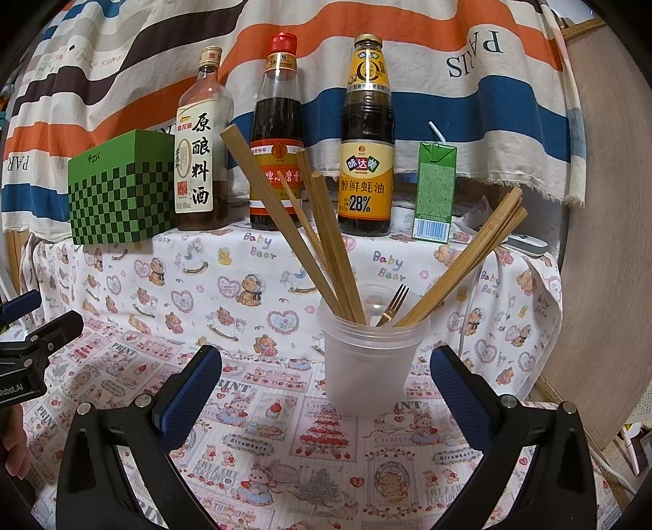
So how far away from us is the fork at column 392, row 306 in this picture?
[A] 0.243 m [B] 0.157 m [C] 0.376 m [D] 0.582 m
[A]
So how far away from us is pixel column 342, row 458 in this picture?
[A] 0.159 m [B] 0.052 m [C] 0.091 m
[A]
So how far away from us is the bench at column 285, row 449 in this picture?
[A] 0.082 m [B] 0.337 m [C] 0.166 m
[C]
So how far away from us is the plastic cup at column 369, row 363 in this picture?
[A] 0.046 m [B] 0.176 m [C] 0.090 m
[B]
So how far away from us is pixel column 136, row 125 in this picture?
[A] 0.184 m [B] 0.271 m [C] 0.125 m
[B]
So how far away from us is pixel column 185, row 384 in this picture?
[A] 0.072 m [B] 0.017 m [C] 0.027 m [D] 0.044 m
[A]
